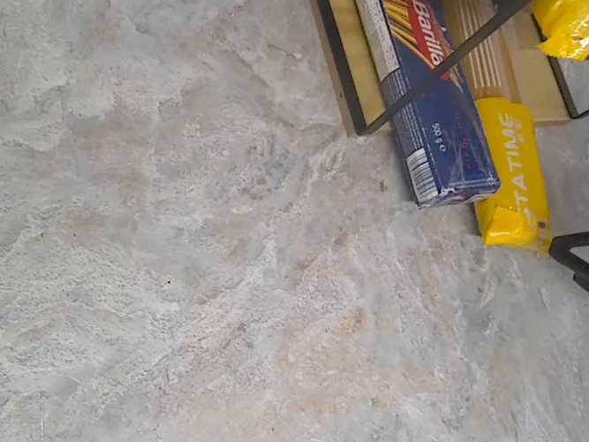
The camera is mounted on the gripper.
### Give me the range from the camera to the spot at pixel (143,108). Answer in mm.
Around 440 mm.

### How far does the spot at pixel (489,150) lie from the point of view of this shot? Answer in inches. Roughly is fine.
Around 23 in.

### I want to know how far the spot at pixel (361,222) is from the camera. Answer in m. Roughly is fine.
Around 0.52 m.

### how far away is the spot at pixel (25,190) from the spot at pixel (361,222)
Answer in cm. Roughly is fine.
Around 27 cm.

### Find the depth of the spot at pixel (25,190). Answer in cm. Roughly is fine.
Around 38 cm.

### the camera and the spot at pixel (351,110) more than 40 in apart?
No.

